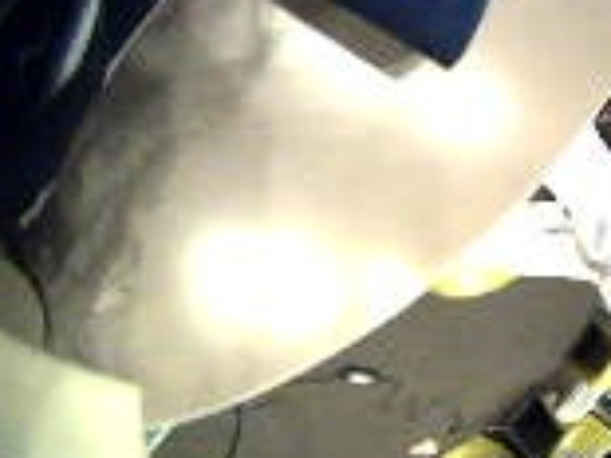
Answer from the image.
Quick one: the point at <234, 37> or the point at <482, 313>, which is farther out from the camera? Answer: the point at <482, 313>
Quick one: the point at <475, 388> or the point at <392, 305>, which is farther out from the camera? Answer: the point at <475, 388>
Quick one: the point at <305, 412> or the point at <482, 144>, which is farther out from the camera? Answer: the point at <305, 412>
How far off is the point at <337, 361> from whoever took this picture? Answer: 1.195 meters
Any idea how far the point at <392, 305> is from the point at <475, 388>? Answer: 1.892 meters
